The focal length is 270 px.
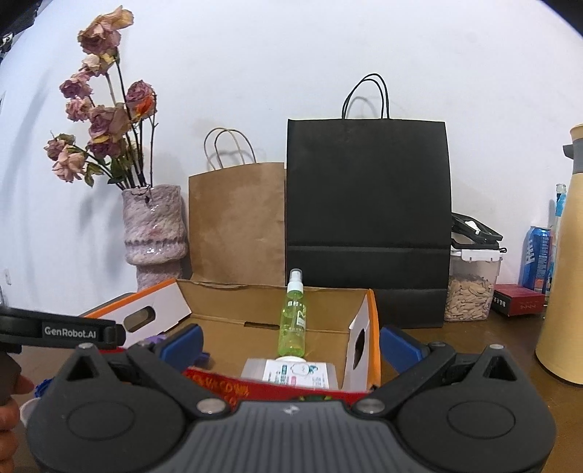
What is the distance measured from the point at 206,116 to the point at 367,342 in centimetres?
53.6

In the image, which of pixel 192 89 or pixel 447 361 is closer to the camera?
pixel 447 361

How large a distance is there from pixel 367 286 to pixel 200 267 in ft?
1.04

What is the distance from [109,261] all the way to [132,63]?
57.4 centimetres

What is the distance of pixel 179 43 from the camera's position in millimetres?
469

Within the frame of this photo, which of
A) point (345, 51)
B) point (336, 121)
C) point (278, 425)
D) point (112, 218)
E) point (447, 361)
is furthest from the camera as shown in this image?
point (112, 218)

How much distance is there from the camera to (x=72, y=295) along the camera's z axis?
70.1 centimetres

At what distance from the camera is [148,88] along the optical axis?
324 mm

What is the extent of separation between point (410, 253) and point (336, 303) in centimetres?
13.4

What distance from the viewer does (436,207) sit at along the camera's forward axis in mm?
355

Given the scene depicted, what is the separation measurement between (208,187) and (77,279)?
61.2 cm

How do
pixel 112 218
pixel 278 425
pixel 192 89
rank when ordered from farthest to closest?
pixel 112 218
pixel 192 89
pixel 278 425

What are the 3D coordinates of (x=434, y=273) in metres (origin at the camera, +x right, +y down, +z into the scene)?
(0.216, 0.015, 0.373)

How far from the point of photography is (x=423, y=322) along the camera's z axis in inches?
15.24

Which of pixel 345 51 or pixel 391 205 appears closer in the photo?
pixel 391 205

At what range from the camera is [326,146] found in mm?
381

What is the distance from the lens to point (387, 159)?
1.193ft

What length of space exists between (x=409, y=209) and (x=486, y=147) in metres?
0.28

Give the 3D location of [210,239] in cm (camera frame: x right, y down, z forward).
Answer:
(-15.3, -4.3, 48.8)

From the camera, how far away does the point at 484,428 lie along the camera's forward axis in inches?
1.53

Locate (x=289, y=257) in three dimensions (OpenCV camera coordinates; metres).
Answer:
(-0.005, -0.008, 0.412)

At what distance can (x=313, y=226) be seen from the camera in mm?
401
